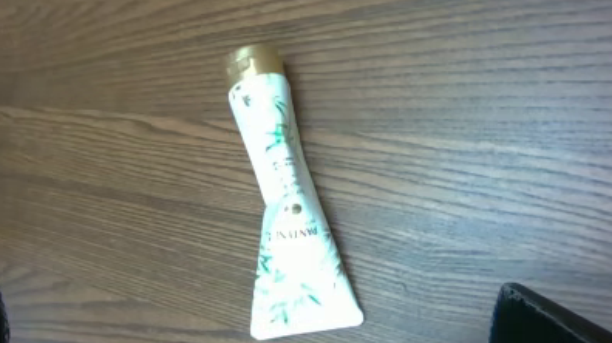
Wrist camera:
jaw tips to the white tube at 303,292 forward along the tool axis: 0.191 meters
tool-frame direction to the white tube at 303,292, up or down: Down
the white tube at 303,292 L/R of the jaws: Right
